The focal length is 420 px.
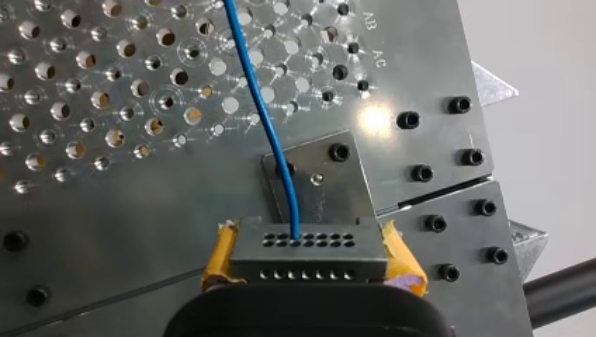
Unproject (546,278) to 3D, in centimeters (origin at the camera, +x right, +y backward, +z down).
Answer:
(17.2, -29.6, 6.9)

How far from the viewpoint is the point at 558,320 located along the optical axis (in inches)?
11.27

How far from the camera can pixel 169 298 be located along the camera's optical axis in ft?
0.742

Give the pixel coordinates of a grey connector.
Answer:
(309, 252)

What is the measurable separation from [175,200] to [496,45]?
20.8cm

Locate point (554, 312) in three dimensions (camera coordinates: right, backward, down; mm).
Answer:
(172, -286, 89)

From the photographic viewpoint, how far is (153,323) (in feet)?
0.744

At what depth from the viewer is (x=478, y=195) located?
0.241 meters

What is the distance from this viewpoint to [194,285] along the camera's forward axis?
0.227 m

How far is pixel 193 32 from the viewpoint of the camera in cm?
21.2

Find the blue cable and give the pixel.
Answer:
(260, 98)

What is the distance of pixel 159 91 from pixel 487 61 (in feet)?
0.624

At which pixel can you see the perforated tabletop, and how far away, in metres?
[85,84], 0.209 metres

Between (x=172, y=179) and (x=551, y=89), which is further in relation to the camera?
(x=551, y=89)

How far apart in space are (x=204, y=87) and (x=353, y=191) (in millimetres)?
95

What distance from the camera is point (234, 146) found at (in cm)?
22.1

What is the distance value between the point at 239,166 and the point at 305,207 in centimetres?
4.1

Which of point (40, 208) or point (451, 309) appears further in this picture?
point (451, 309)

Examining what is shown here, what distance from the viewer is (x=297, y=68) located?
8.67 inches
